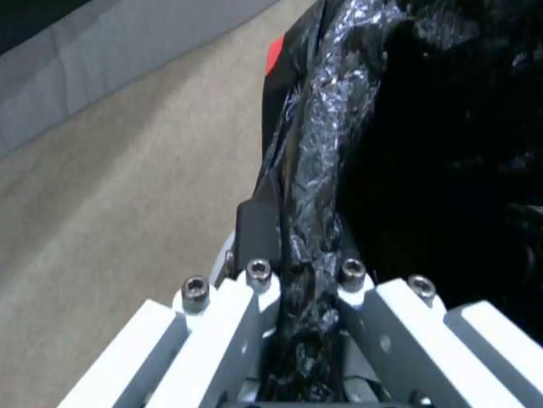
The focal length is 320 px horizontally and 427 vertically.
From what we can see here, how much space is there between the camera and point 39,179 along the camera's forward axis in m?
0.483

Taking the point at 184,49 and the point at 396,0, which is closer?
the point at 396,0

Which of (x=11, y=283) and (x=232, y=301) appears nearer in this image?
(x=232, y=301)

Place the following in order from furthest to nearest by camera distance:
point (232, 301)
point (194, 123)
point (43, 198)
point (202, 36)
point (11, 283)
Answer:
point (202, 36) > point (194, 123) > point (43, 198) > point (11, 283) > point (232, 301)

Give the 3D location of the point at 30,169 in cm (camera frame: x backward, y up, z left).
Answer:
(-48.5, 4.1, 38.7)

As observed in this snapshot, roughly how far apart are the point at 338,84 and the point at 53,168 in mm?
541

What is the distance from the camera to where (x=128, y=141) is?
562 millimetres

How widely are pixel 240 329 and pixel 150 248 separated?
451 millimetres

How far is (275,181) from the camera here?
0.404ft

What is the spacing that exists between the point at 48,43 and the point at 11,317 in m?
0.287

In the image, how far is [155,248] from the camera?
1.615 ft

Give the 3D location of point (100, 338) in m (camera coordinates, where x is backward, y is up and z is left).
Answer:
(-0.415, -0.136, 0.231)

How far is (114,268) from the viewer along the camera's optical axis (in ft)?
1.509

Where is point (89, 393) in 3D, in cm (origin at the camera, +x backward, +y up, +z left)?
(-6.3, -2.9, 3.7)

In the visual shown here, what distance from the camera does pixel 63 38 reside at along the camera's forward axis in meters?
0.448

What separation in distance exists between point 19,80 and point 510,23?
1.809 ft

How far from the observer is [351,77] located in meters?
0.116

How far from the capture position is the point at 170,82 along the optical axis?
0.656 m

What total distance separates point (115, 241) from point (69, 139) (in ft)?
0.580

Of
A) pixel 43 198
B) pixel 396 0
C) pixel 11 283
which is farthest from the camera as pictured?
pixel 43 198

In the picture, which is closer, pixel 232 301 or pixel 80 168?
pixel 232 301

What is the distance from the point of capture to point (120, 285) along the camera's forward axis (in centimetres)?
45.2

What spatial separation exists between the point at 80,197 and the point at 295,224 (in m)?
0.501
